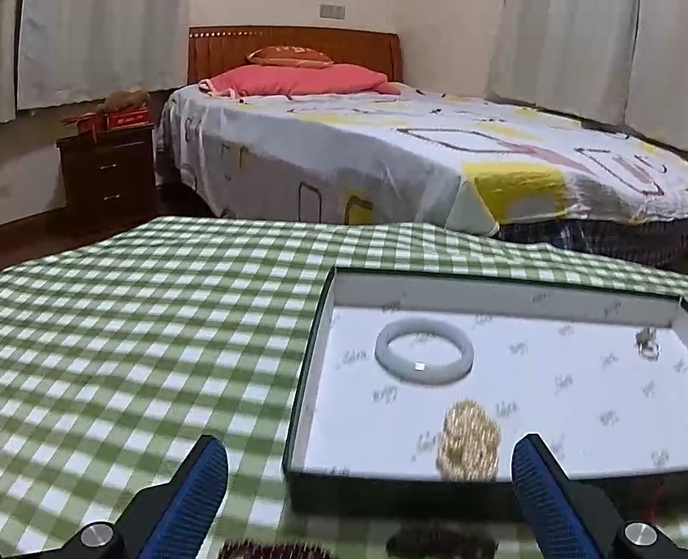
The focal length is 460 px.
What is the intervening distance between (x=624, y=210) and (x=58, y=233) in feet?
7.534

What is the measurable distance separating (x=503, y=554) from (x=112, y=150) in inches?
84.45

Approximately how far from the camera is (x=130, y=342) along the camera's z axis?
0.324 meters

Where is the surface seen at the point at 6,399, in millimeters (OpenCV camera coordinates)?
(-246, 78, 255)

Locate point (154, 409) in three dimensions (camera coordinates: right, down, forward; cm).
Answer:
(-12.0, 7.9, 26.1)

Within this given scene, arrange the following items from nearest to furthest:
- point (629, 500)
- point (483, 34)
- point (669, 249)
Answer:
point (629, 500) < point (669, 249) < point (483, 34)

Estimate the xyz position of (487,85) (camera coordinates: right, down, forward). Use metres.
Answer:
(0.730, -1.032, 2.166)

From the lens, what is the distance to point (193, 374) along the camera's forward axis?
295 mm

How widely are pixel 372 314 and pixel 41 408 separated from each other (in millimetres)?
262

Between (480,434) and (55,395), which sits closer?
(480,434)

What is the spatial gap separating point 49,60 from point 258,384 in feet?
7.487

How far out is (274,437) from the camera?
247mm

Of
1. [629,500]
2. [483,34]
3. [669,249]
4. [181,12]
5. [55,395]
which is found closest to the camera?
[629,500]

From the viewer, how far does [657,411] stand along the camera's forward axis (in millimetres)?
258

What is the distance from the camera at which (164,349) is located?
0.318m

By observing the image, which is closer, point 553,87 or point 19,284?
point 19,284

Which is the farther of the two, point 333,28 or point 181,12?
point 333,28

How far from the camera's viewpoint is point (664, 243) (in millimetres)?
991

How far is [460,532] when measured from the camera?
0.187m

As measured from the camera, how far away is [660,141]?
1.448 meters

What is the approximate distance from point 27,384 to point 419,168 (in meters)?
0.560

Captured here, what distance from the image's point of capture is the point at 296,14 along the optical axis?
2.403 m

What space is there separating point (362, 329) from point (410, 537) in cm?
18.2
